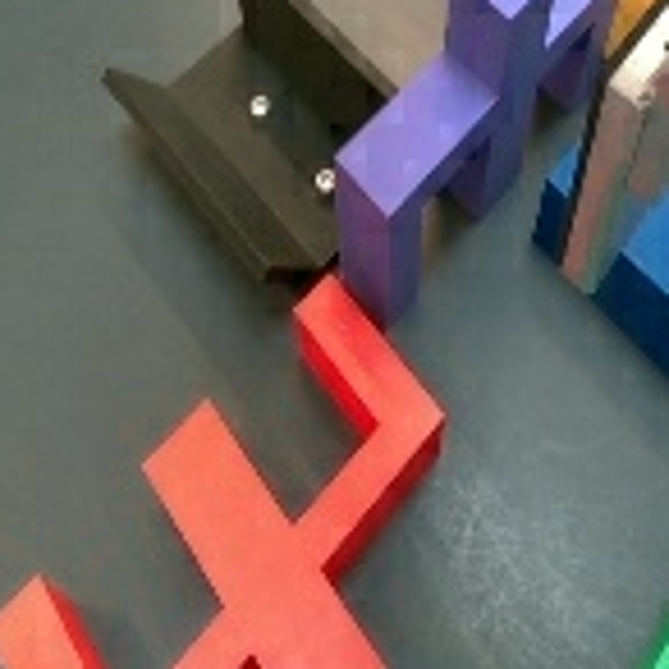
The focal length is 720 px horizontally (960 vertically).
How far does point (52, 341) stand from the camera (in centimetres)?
33.1

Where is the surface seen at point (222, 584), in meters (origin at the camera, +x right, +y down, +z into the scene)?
(-0.038, 0.064, 0.258)

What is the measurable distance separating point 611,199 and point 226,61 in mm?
290

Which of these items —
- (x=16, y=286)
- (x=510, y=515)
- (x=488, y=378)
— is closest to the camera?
(x=510, y=515)

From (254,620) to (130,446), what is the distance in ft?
0.297

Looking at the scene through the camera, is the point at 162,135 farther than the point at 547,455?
Yes

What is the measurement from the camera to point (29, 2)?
413 millimetres

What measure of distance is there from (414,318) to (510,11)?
11.3 centimetres

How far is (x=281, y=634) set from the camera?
0.250m

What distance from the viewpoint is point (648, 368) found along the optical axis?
306 mm

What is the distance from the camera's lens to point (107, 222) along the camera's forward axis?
35.2 centimetres

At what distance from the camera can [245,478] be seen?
270mm

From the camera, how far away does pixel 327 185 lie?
33.8 centimetres

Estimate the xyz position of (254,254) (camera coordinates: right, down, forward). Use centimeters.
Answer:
(-3.3, -2.5, 29.7)

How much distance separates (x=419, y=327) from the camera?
0.321m

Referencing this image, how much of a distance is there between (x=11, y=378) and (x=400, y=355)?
0.171 metres

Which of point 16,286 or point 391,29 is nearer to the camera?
point 16,286

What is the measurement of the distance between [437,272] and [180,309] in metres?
0.118

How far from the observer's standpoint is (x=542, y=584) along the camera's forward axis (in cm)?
27.8

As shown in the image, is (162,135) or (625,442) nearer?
(625,442)

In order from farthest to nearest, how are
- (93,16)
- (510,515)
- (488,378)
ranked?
(93,16)
(488,378)
(510,515)

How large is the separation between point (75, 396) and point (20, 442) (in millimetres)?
25

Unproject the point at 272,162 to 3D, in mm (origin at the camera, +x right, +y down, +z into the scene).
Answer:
(-30, -64, 351)
